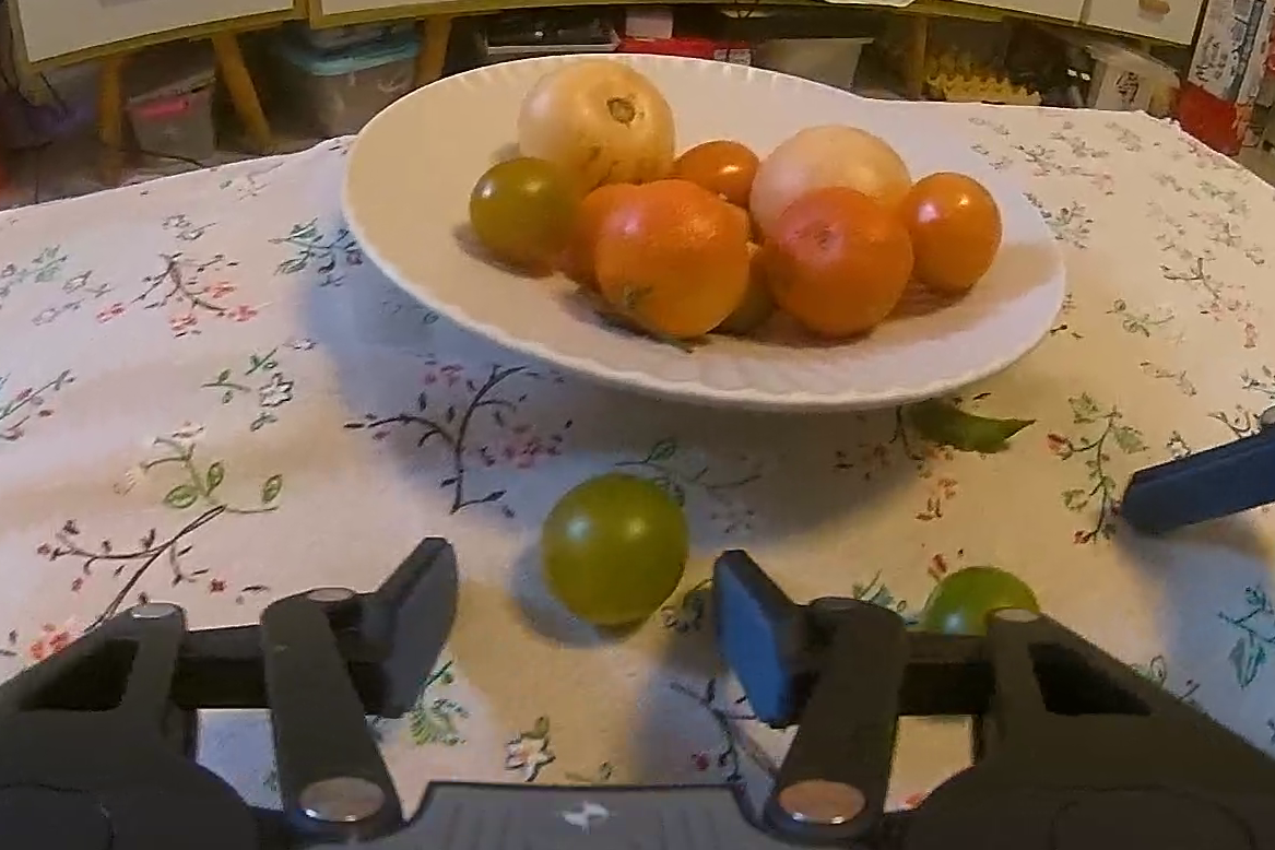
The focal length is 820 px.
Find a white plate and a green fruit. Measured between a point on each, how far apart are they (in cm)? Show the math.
White plate: pixel (417, 158), depth: about 23.6 cm
Green fruit: pixel (617, 533), depth: about 14.9 cm
Gap in the image plane: about 11.0 cm
Depth gap = 23.6 - 14.9 = 8.7 cm
Distance = sqrt(gap in the image plane^2 + depth gap^2) = sqrt(11.0^2 + 8.7^2) = 14.0 cm
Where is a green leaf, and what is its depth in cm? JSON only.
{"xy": [945, 424], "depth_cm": 21.0}
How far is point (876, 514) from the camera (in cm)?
18.5
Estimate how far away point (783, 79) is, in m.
0.30
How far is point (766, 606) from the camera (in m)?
0.11
